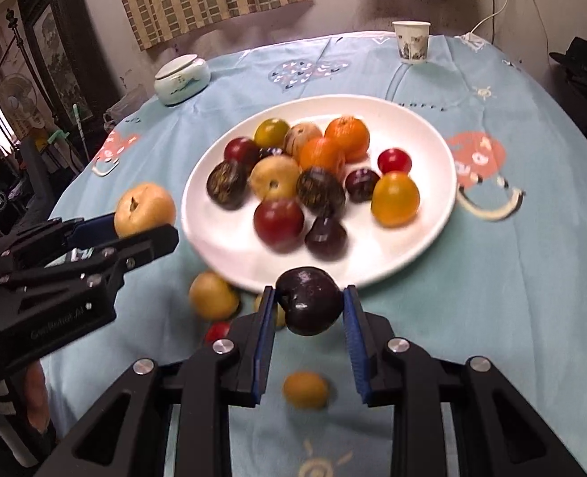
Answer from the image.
### What's nearer the camera in this picture, the spot at pixel (293, 257) or the spot at pixel (446, 324)?
the spot at pixel (446, 324)

### Distance, the spot at pixel (308, 351) to the spot at pixel (500, 198) in cm? Roughly is fine.
21 centimeters

### The spot at pixel (500, 198) — depth in cm? Roughly is fine.
20 centimeters

### Depth to the spot at pixel (333, 292), please. (in cm) Roughly is fine.
12 centimeters

### What's the length of the vector from the spot at pixel (293, 257) to the spot at pixel (102, 133) in cm? Roughly is fine.
173 centimeters

